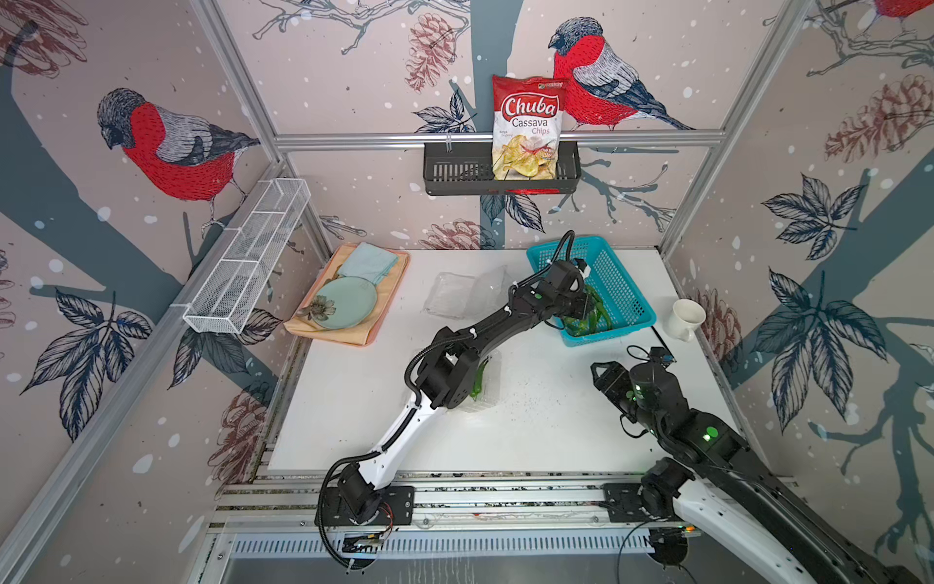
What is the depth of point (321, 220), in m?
1.164
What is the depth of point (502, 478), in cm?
79.9
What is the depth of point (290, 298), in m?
1.085
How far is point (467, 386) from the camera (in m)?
0.632
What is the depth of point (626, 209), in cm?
114.7
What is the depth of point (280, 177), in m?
0.940
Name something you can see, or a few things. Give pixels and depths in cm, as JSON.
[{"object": "black wire shelf basket", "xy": [448, 171], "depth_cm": 94.9}, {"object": "pale green round plate", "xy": [354, 299], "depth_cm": 108.6}, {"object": "Chuba cassava chips bag", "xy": [526, 144], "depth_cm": 87.4}, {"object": "white ceramic mug", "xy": [686, 314], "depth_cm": 96.4}]
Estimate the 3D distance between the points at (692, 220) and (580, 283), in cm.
58.2
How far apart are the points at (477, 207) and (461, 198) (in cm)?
6.1
